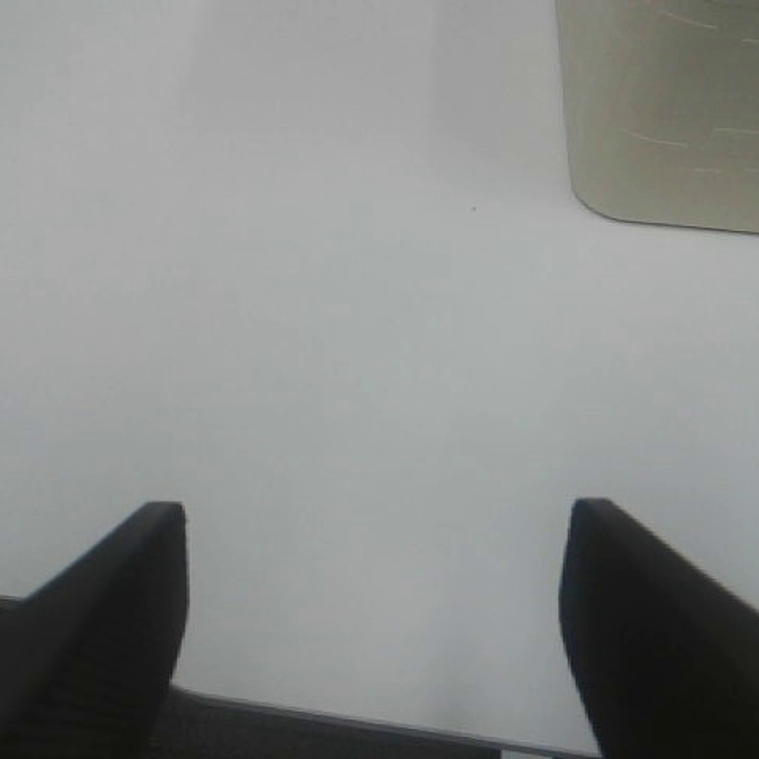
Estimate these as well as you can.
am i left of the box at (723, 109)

Yes

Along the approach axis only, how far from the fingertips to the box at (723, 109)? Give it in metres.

Approximately 0.294 metres

